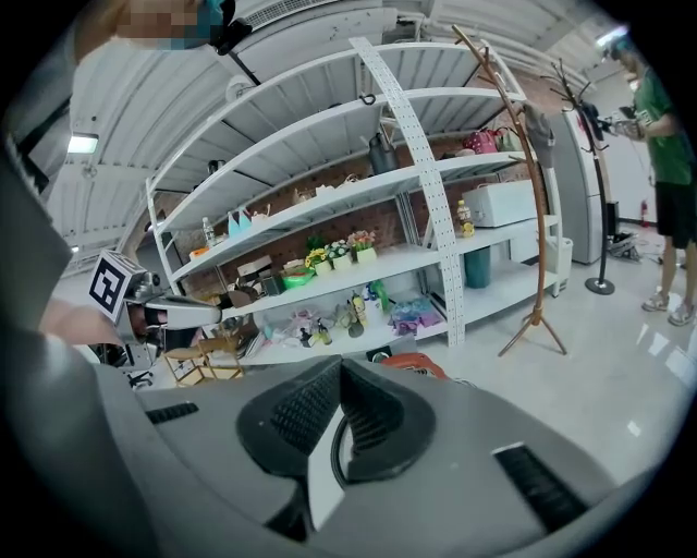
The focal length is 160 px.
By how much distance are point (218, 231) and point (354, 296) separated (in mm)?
1622

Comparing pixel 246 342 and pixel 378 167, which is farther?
pixel 246 342

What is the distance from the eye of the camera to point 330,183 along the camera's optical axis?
1.287m

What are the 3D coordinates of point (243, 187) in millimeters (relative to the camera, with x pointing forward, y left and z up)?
(1040, 780, 695)

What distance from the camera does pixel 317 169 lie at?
119.2 cm

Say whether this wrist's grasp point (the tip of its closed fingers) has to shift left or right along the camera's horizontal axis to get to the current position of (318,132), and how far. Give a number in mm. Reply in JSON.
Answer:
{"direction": "left", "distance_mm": 142}

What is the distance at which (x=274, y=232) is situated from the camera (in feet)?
3.837

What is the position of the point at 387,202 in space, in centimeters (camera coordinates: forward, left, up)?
(130.2, -34.8, 65.5)

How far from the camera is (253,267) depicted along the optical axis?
1238 mm

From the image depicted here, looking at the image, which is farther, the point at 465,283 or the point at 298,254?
the point at 298,254

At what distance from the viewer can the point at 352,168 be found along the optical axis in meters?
1.230

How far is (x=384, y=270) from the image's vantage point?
0.807 m

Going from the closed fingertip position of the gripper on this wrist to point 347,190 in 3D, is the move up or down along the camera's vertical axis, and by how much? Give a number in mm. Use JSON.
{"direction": "up", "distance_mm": 465}

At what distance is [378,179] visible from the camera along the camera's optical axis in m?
0.679

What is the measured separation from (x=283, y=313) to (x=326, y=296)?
0.525 metres

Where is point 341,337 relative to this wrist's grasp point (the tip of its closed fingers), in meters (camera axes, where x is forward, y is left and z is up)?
(0.982, 0.025, -0.343)

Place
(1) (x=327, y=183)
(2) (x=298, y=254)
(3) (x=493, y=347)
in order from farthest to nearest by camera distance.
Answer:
(2) (x=298, y=254)
(1) (x=327, y=183)
(3) (x=493, y=347)

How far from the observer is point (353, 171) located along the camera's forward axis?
123.9cm

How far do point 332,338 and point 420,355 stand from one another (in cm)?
76.5

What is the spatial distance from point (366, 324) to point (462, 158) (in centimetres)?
113.6

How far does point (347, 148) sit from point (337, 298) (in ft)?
4.139

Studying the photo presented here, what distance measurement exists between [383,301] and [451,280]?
21.51 inches

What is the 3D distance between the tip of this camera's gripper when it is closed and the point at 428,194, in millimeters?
826

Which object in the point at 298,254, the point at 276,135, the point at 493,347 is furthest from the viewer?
the point at 298,254

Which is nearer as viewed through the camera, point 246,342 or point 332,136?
point 332,136

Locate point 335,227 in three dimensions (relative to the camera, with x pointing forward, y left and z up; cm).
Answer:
(139.5, 8.8, 45.4)

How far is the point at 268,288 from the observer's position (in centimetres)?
93.8
